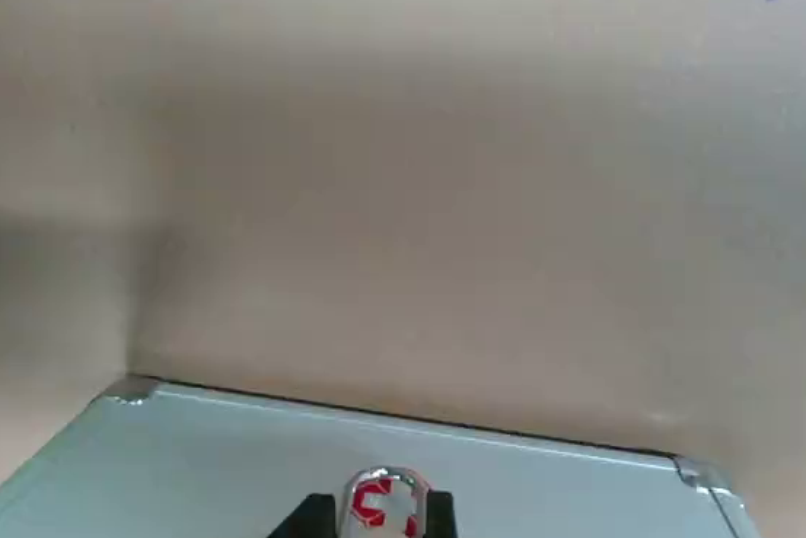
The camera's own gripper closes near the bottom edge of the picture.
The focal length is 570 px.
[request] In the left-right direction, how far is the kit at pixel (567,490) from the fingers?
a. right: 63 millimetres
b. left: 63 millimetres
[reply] a
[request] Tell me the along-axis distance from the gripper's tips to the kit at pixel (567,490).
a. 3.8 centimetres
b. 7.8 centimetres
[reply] a
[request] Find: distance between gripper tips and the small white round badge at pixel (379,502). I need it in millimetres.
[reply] 12 millimetres.
